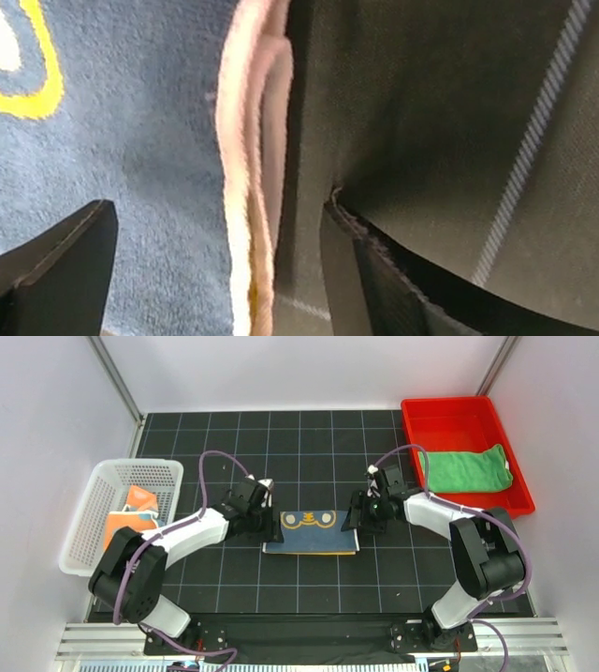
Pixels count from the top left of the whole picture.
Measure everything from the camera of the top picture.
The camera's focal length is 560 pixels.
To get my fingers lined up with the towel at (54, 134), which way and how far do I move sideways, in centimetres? left 4.5 centimetres
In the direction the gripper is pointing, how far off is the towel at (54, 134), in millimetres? 20 millimetres
